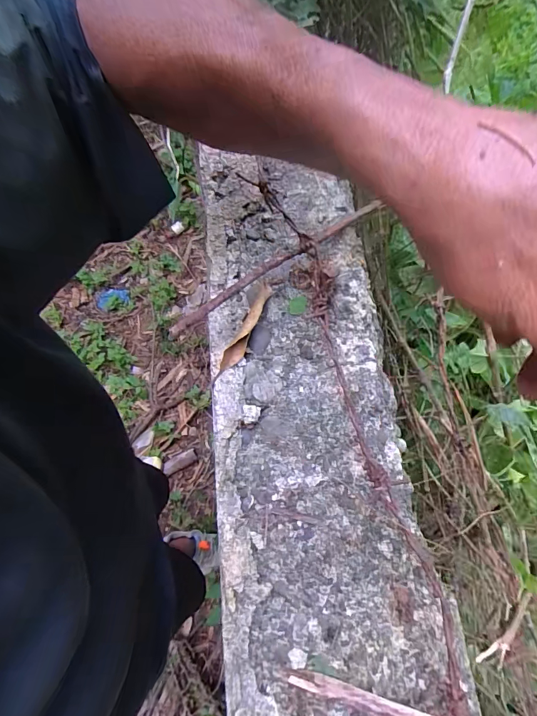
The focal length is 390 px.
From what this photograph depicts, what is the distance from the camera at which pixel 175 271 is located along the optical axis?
1.701 meters

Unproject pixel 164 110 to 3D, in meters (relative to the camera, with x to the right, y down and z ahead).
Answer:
(-0.061, -0.144, 0.229)

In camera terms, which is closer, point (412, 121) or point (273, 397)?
point (412, 121)

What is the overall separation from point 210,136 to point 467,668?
372 millimetres

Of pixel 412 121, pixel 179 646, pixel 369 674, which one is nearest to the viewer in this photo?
pixel 412 121

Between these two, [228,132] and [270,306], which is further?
[270,306]

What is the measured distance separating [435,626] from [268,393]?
190 millimetres

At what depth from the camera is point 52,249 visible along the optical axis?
0.870ft

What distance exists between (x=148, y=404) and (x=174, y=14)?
4.498 ft

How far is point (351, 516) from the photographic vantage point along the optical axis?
0.904 feet

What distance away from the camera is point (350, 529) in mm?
271

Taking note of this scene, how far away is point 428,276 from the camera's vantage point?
53.4 centimetres

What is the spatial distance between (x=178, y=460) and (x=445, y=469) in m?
1.012

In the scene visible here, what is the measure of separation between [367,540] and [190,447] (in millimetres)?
1221

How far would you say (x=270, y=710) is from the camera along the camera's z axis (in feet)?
0.764

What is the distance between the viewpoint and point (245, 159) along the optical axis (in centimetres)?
38.2

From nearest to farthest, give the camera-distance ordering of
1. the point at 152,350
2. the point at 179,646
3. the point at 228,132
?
the point at 228,132, the point at 179,646, the point at 152,350

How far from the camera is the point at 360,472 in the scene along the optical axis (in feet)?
0.946

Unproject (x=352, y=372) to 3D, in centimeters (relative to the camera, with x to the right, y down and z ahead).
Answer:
(6.7, 1.2, 31.2)

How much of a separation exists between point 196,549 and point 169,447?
1.211 ft

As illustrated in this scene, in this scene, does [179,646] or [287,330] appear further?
[179,646]

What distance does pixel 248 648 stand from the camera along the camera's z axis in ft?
0.814

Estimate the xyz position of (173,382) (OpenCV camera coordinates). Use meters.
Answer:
(-0.370, 0.093, 1.523)
